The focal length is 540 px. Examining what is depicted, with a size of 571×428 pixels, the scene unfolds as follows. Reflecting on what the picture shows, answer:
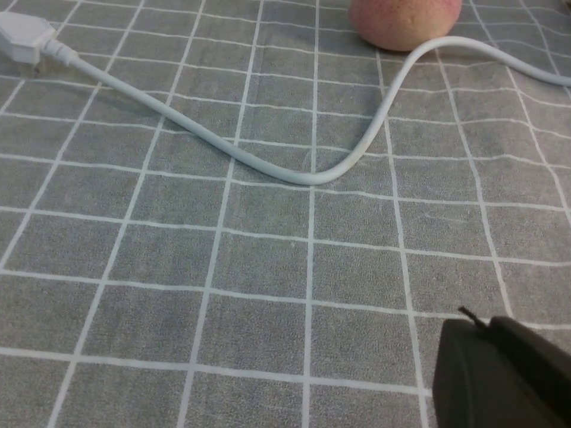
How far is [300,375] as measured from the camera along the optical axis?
0.212m

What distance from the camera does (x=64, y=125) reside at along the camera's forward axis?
0.292 metres

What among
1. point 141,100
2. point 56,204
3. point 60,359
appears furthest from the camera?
point 141,100

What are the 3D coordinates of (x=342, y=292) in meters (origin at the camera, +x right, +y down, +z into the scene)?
(0.026, 0.036, 0.246)

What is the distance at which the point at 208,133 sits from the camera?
304 mm

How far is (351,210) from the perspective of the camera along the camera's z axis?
0.286 m

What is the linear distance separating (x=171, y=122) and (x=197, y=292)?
0.402ft

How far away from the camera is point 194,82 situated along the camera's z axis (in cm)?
34.6

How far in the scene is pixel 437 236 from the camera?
28.3 centimetres

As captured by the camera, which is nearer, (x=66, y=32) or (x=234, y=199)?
(x=234, y=199)

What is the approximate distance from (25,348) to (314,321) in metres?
0.115

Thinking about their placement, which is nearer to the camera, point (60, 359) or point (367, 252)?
point (60, 359)

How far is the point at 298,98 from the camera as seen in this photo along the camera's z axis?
35.4 centimetres

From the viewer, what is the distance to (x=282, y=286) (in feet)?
0.793

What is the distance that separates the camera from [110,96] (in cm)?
31.9

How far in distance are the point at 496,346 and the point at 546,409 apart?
18 mm

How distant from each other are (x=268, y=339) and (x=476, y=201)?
15.7cm

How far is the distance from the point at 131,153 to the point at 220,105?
0.072 meters

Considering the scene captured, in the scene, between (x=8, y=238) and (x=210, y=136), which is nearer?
(x=8, y=238)

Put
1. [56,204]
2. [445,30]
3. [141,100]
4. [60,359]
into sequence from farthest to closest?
[445,30]
[141,100]
[56,204]
[60,359]

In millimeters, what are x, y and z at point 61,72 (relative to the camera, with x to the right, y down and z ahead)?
(-136, -86, 327)

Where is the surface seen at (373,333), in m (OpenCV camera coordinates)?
(0.038, 0.052, 0.233)

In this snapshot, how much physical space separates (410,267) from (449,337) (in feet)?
0.524
